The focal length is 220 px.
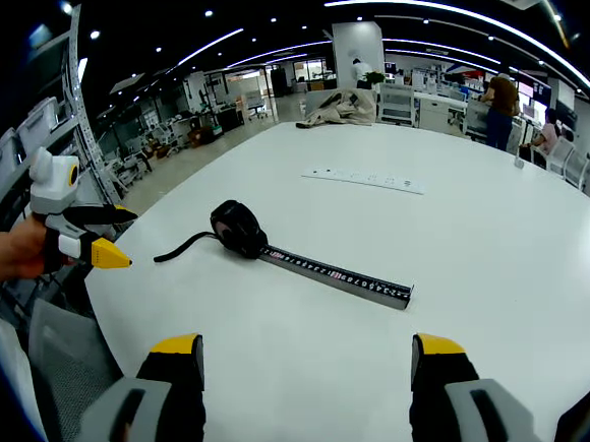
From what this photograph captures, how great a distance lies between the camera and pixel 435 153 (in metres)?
0.573

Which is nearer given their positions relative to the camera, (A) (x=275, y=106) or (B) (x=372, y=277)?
(B) (x=372, y=277)

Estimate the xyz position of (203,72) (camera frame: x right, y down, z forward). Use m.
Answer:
(-2.624, -4.230, 4.635)

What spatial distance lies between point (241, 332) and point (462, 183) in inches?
22.82

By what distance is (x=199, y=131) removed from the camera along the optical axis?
4.235 m

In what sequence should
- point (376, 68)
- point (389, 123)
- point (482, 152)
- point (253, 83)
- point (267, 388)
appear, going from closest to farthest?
1. point (267, 388)
2. point (482, 152)
3. point (389, 123)
4. point (376, 68)
5. point (253, 83)

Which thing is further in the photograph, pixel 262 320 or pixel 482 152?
pixel 482 152

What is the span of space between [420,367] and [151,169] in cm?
511.5

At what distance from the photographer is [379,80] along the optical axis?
2.704m

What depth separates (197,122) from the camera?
4.498 meters

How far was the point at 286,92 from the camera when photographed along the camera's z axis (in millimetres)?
5636

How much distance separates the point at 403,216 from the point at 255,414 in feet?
1.260

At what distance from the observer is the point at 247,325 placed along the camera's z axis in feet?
0.825

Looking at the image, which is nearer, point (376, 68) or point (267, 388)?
point (267, 388)

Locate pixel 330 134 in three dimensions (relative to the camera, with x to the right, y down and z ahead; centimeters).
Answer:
(13.7, -35.1, 81.4)

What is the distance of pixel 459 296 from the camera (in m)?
0.218

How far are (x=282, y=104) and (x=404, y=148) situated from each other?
18.710ft

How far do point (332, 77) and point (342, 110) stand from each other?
5351 millimetres

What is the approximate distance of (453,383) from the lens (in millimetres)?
49

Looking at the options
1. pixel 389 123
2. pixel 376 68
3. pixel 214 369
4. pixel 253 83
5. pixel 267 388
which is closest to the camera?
pixel 267 388

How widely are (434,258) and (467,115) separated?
308.3cm

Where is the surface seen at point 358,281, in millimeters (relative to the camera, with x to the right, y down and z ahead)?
(82, 78, 262)

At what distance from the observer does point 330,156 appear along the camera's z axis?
2.033 feet
